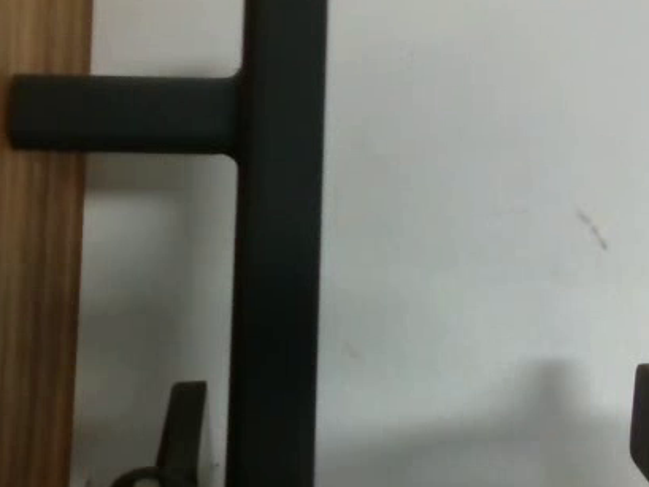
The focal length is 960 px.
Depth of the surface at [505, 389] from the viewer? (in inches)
About 8.6 in.
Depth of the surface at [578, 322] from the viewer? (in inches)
About 8.7 in.
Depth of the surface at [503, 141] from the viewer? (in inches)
About 9.0 in.
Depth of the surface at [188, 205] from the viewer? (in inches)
About 8.8 in.
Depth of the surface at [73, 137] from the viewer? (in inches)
About 6.5 in.
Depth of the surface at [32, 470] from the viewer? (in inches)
About 7.2 in.
